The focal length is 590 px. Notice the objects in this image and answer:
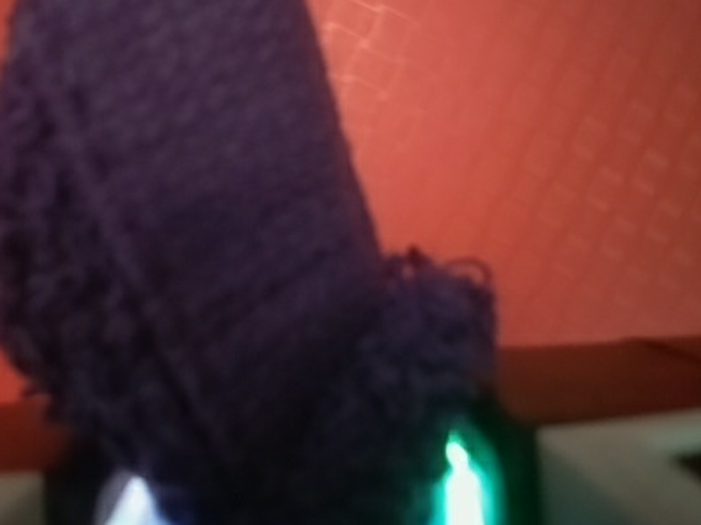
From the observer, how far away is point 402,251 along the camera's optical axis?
12.7 centimetres

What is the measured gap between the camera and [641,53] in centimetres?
13.2

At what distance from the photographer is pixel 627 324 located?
0.445 ft

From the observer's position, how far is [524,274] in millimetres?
131

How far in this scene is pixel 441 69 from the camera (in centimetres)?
12.6

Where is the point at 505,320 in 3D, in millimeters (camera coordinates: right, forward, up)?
(34, 131, -13)

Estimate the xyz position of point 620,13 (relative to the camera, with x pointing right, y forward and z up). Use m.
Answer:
(0.061, 0.130, 0.056)

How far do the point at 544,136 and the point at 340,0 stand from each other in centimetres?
5.3

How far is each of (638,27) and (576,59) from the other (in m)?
0.017

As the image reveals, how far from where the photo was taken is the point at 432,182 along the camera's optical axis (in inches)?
5.00

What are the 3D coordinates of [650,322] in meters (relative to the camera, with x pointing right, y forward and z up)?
(0.068, 0.136, -0.014)

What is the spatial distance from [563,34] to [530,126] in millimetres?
22

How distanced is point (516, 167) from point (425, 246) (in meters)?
0.026

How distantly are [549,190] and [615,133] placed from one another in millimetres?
20

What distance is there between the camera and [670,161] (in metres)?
0.134

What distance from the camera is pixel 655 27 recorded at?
13.2cm

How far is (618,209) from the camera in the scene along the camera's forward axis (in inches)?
5.25
